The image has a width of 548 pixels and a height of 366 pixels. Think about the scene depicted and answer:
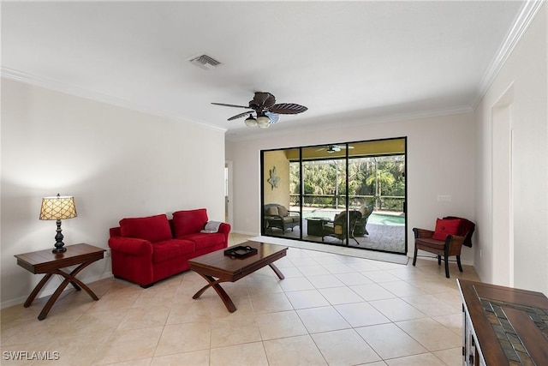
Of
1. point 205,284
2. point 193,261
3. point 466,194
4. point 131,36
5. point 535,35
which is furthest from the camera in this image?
point 466,194

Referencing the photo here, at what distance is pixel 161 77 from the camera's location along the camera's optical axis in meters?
3.09

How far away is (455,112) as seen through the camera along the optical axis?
4375 mm

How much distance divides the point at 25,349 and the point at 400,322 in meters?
3.48

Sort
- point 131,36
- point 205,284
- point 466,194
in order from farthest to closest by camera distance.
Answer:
1. point 466,194
2. point 205,284
3. point 131,36

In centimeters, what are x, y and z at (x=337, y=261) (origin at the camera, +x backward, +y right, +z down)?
(-454, 118, 144)

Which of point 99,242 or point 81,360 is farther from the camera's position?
point 99,242

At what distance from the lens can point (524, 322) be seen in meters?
1.14

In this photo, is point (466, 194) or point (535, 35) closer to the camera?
point (535, 35)

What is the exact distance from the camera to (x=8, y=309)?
281 cm

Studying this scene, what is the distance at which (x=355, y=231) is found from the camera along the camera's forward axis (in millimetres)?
5570

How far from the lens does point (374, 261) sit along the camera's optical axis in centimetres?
452

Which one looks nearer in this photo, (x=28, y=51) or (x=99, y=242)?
(x=28, y=51)

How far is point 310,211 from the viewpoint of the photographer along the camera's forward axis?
20.3ft

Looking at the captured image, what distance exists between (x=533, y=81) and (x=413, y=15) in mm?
1013

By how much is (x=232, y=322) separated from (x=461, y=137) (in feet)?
15.5

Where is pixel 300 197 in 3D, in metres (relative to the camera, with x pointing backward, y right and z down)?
(-6.30, 0.67, 0.37)

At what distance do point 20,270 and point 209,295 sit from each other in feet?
7.38

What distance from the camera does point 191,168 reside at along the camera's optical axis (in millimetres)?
5160

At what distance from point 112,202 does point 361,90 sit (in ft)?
13.6

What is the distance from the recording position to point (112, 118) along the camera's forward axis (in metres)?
3.86

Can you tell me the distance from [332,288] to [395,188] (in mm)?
2778

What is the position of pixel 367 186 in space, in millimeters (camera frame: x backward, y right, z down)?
(-5375, 2045, 75)
